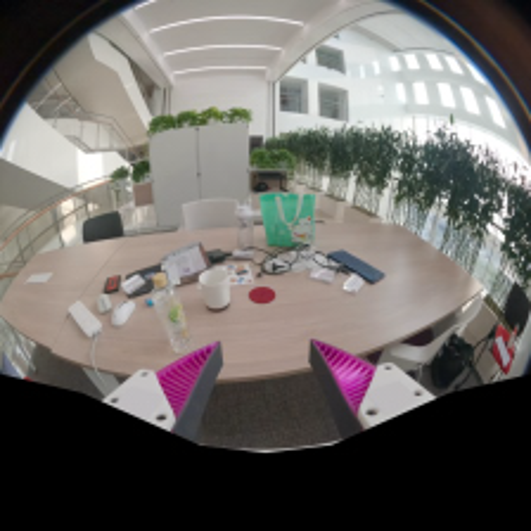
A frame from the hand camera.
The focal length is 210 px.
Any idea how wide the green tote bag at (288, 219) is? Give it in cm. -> About 23.7 cm
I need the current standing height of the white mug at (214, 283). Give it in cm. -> About 10.5 cm
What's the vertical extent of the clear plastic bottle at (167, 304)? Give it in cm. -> About 19.2 cm
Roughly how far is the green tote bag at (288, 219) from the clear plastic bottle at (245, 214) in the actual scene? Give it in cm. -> About 20.3 cm
